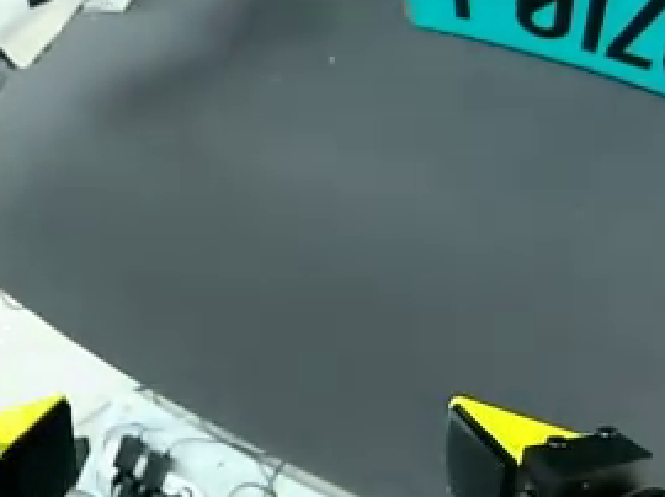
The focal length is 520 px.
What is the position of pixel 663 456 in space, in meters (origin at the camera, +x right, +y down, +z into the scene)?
(0.259, 0.159, 0.319)

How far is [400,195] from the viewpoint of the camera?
17.03 inches

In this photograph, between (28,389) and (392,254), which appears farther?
(28,389)

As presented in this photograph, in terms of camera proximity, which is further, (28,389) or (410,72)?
(28,389)

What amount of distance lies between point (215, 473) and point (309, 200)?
2.669 feet

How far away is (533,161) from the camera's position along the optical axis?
1.350 feet

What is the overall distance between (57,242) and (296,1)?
0.376 meters

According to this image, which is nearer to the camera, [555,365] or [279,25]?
[555,365]

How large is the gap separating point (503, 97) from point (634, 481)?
414 mm

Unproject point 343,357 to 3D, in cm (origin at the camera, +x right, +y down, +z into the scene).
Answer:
(1.0, 8.6, 40.5)

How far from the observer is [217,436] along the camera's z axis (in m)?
1.060

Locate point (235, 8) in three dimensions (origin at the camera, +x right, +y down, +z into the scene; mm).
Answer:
(-107, -277, 550)

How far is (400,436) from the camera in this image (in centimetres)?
37.6

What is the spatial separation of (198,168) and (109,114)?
0.159 metres

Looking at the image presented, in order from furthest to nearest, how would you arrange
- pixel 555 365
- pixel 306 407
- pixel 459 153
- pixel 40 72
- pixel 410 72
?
1. pixel 40 72
2. pixel 410 72
3. pixel 459 153
4. pixel 306 407
5. pixel 555 365

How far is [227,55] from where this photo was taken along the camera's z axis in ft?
1.734

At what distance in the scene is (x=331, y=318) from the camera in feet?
1.366

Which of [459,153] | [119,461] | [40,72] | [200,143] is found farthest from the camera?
[119,461]

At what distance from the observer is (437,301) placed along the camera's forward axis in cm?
40.0

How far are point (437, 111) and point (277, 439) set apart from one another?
0.309m

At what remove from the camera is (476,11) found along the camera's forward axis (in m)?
0.418

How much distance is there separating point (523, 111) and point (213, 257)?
12.02 inches

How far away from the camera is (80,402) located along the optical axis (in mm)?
1284
